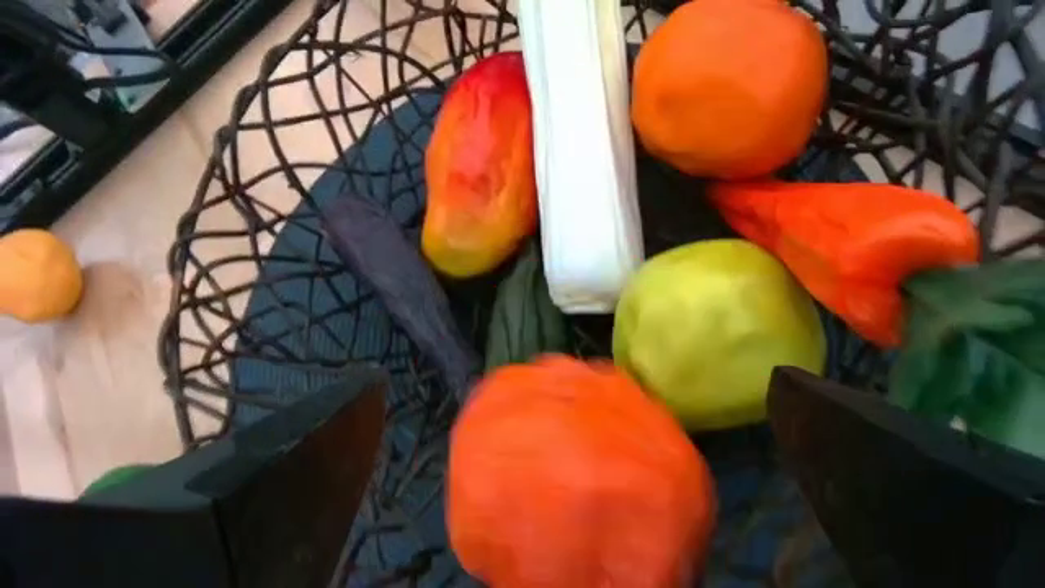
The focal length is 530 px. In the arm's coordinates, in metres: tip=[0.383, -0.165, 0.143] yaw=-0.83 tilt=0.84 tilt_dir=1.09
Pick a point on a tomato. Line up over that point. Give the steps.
Tomato: at (582, 474)
Going straight down, the gripper lands at: (617, 422)
Error right in the picture ≈ -0.009 m
Error up in the picture ≈ -0.014 m
Picture right, in the arm's axes = (cos(yaw), sin(yaw)) = (cos(-0.83), sin(-0.83)) = (0.675, -0.738)
Picture up, in the arm's axes = (-sin(yaw), cos(yaw)) = (0.738, 0.675)
Move = error right * picture right + error up * picture up = -0.009 * (0.675, -0.738) + (-0.014) * (0.738, 0.675) = (-0.016, -0.003) m
Target = tip + move = (0.383, -0.165) + (-0.016, -0.003) = (0.367, -0.168) m
Distance to move = sqrt((-0.016)^2 + (-0.003)^2) = 0.016 m
Lined up already (within 0.02 m)? 0.016 < 0.02, so yes
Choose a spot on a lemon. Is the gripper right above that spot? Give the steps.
Lemon: at (715, 334)
Going straight down, the gripper lands at: (617, 422)
Error right in the picture ≈ 0.029 m
Error up in the picture ≈ 0.030 m
Picture right, in the arm's axes = (cos(yaw), sin(yaw)) = (cos(-0.83), sin(-0.83)) = (0.675, -0.738)
Picture up, in the arm's axes = (-sin(yaw), cos(yaw)) = (0.738, 0.675)
Move = error right * picture right + error up * picture up = 0.029 * (0.675, -0.738) + 0.030 * (0.738, 0.675) = (0.042, -0.001) m
Target = tip + move = (0.383, -0.165) + (0.042, -0.001) = (0.425, -0.166) m
Distance to move = sqrt(0.042^2 + (-0.001)^2) = 0.042 m
Lined up (within 0.02 m)? 0.042 >= 0.02, so no
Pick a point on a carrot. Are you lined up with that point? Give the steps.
Carrot: at (849, 237)
Going straight down, the gripper lands at: (617, 422)
Error right in the picture ≈ 0.067 m
Error up in the picture ≈ 0.045 m
Picture right, in the arm's axes = (cos(yaw), sin(yaw)) = (cos(-0.83), sin(-0.83)) = (0.675, -0.738)
Picture up, in the arm's axes = (-sin(yaw), cos(yaw)) = (0.738, 0.675)
Move = error right * picture right + error up * picture up = 0.067 * (0.675, -0.738) + 0.045 * (0.738, 0.675) = (0.078, -0.019) m
Target = tip + move = (0.383, -0.165) + (0.078, -0.019) = (0.461, -0.184) m
Distance to move = sqrt(0.078^2 + (-0.019)^2) = 0.080 m
Lined up (within 0.02 m)? 0.080 >= 0.02, so no
